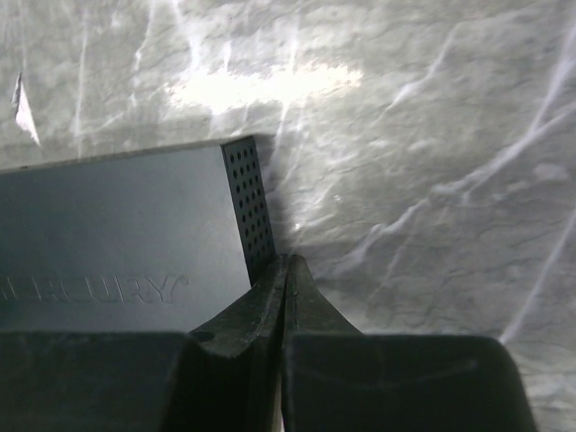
(1) Is pixel <129, 310> less than 75 mm out from the lens? Answer yes or no.
Solution: no
(2) Say which is more distant from the camera: pixel <107, 303> or pixel <535, 355>.
Solution: pixel <107, 303>
(3) what's the real distance pixel <137, 40> to pixel <458, 22>
(in mm) Just the number.
Solution: 109
(4) the depth at pixel <458, 22>, in mm? Just the number.
Solution: 109
(5) Estimate the camera's range to pixel <96, 96>. (in mm) Just the number.
Solution: 156
(6) How far away from the viewer does pixel <137, 40> sit, in mm? Just the number.
Solution: 143
(7) is pixel <160, 160> further away than 200 mm from cam
Answer yes or no.
Solution: no
(8) What's the straight distance from pixel <160, 160> over to pixel <96, 96>, in mm? Just the number.
Solution: 53
